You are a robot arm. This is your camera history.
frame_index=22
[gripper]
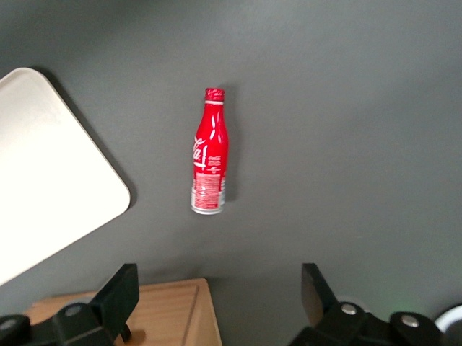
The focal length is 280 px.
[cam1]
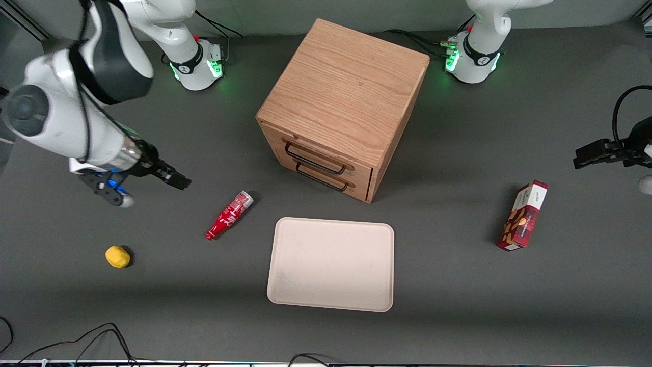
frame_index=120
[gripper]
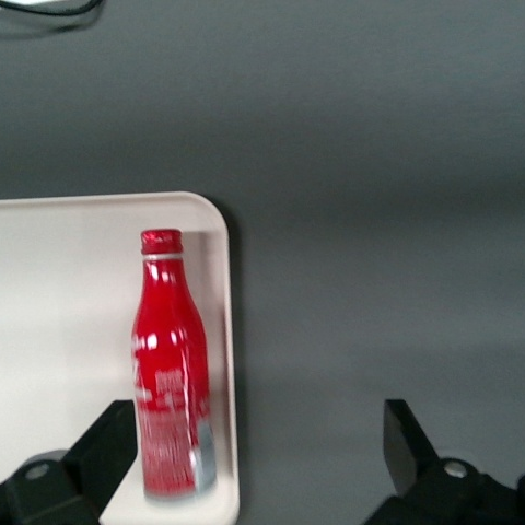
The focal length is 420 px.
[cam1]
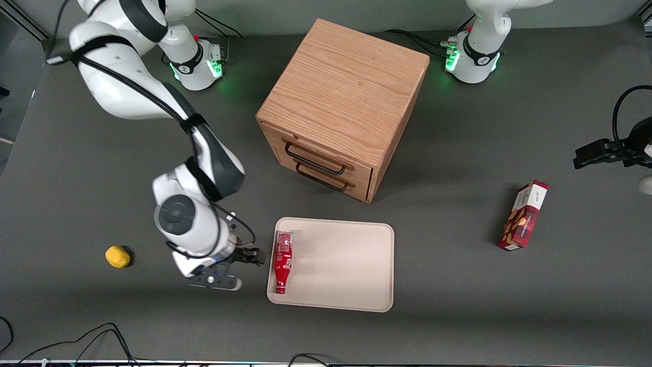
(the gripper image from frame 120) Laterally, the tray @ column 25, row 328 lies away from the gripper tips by 0.199 metres to the left.
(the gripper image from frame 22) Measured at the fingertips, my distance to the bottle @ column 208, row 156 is 0.258 metres.
